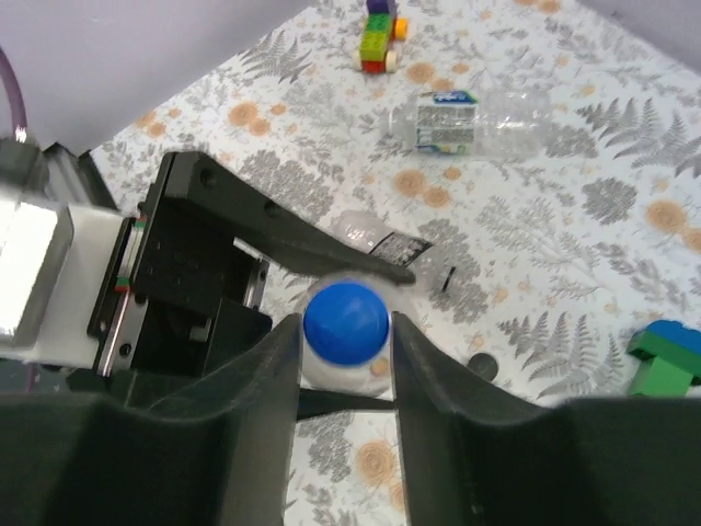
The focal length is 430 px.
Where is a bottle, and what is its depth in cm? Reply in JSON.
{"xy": [502, 125], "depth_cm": 49.2}
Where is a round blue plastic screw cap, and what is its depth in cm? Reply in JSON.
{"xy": [346, 317], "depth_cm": 14.5}
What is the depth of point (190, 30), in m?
0.672
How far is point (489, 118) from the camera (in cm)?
49.0
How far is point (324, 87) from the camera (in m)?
0.630
